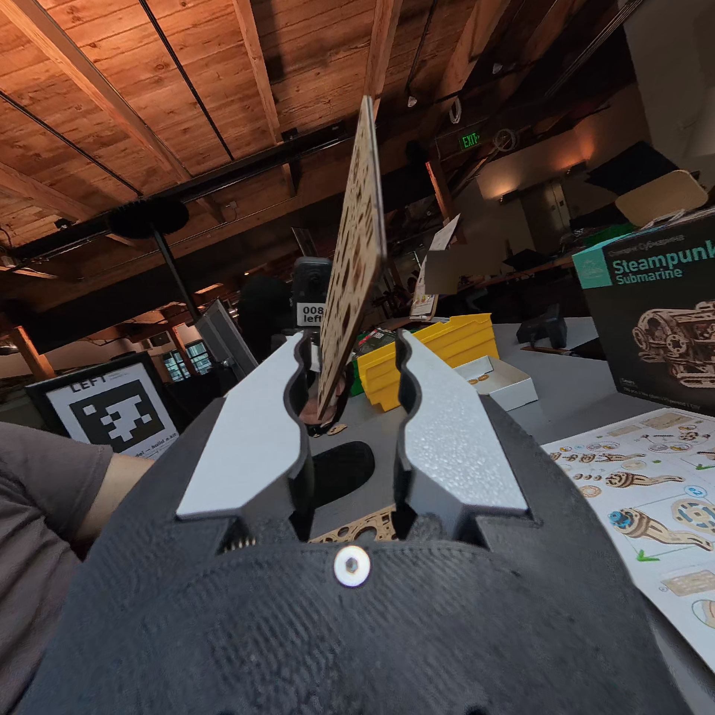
Could you work out the distance between the spot at (317, 269) and the kit box located at (657, 329)? Answer: 0.33 m
Depth estimate for the kit box located at (657, 329), please. Answer: 0.27 m
Work out how far the spot at (80, 81) is from the camera's viewpoint. Answer: 2.07 m
